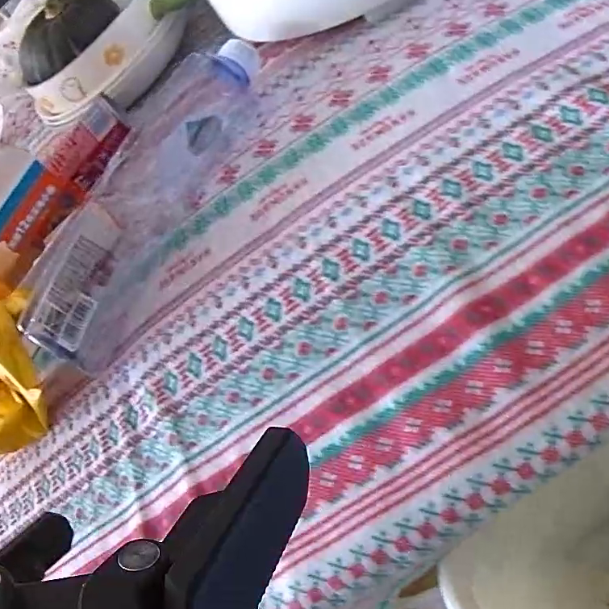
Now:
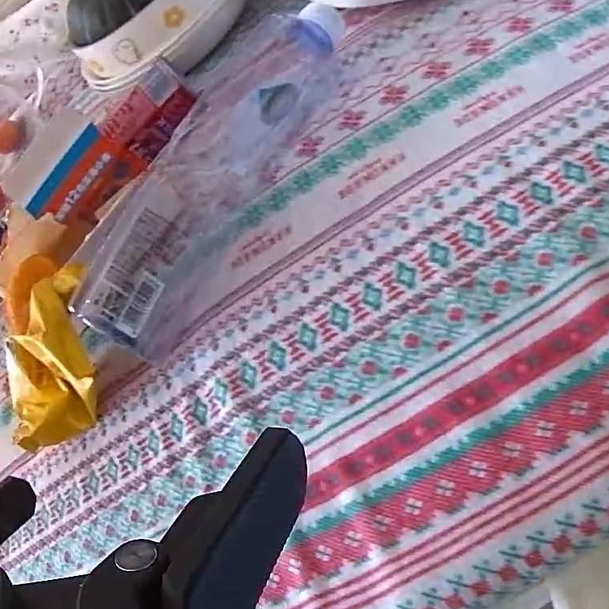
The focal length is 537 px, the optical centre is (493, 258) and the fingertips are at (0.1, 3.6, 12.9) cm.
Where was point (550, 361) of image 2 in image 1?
[420, 364]
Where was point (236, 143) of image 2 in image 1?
[166, 173]
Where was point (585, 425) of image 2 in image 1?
[448, 421]
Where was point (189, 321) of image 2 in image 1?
[123, 337]
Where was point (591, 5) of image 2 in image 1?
[485, 27]
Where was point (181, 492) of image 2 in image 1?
[116, 490]
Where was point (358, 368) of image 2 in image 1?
[259, 374]
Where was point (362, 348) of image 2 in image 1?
[263, 356]
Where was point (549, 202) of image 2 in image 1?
[427, 218]
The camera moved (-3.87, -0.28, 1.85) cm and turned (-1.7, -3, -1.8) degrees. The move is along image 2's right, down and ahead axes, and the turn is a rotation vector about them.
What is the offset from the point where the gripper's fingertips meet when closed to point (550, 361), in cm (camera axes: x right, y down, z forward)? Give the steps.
In image 1: (420, 364)
Lens distortion: small
With the camera's turn undone = (420, 364) rotated by (1.7, 3, 1.8) degrees = (446, 345)
Disparity in x = 446 - 550 = -104 px
Pixels from centre = 446 - 493 = -47 px
Depth = (focal length * move right - pixels from centre * move ahead) / disparity = (537 * (-3.87) - (-47) * 1.85) / (-104) = (-2078.19 - (-86.95)) / (-104) = -1991.24 / (-104) = 19.1 cm
Right of the camera = (x - centre x) * depth / focal length = (550 - 493) * 19.1 / 537 = 2.0 cm
Down from the camera = (y - centre y) * depth / focal length = (361 - 258) * 19.1 / 537 = 3.7 cm
From the fingertips = (right, down, depth) - fingertips = (2.0, 3.7, 19.1) - (0.1, 3.6, 12.9) = (1.9, 0.1, 6.2) cm
Between the fingers? no
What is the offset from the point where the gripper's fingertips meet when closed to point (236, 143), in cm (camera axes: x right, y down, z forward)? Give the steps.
In image 1: (166, 173)
Lens distortion: too large to triangulate
Estimated depth: about 25.5 cm
Right of the camera: about -13.5 cm
Down from the camera: about -6.1 cm
From the fingertips = (right, down, depth) - fingertips = (-13.5, -6.1, 25.5) - (0.1, 3.6, 12.9) = (-13.6, -9.7, 12.6) cm
Between the fingers? no
